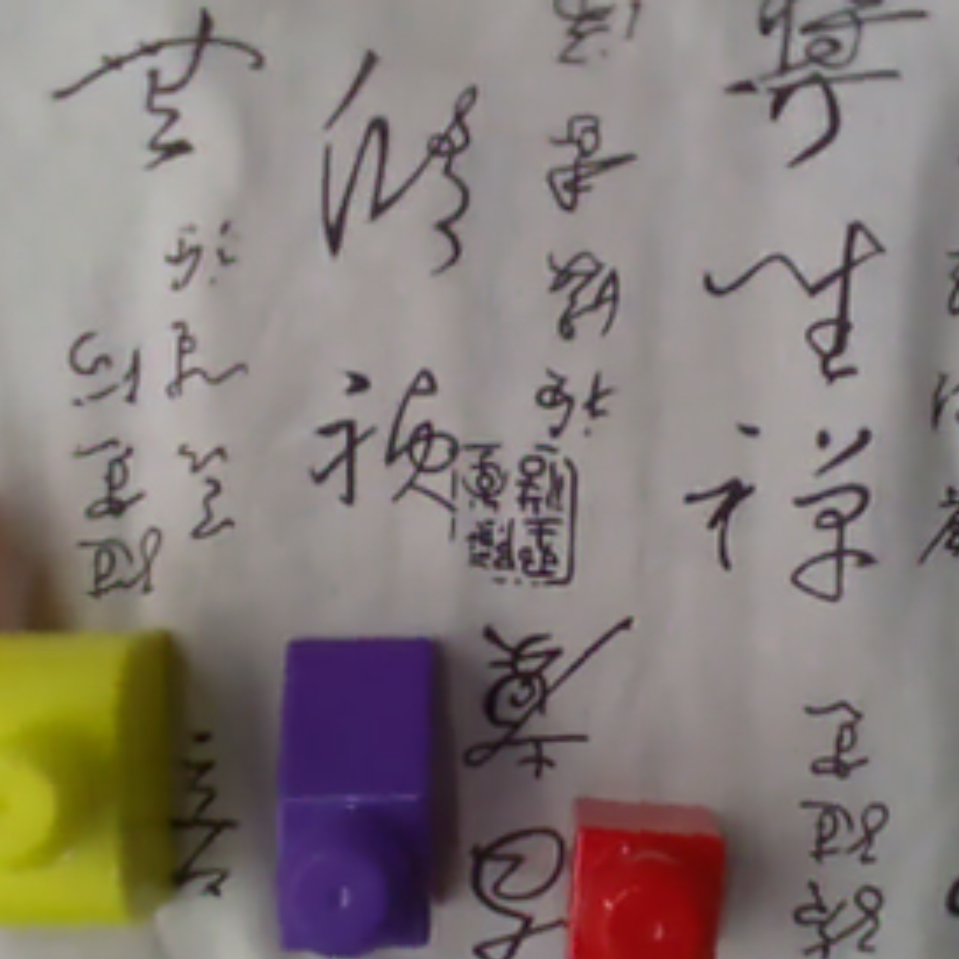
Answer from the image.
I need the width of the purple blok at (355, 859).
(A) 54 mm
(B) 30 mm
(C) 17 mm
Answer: B
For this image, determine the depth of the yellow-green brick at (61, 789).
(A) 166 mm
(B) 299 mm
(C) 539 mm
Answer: B
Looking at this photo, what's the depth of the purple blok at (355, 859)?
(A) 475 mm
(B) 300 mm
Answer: B
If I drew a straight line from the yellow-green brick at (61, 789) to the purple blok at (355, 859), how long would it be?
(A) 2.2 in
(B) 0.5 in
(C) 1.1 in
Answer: A
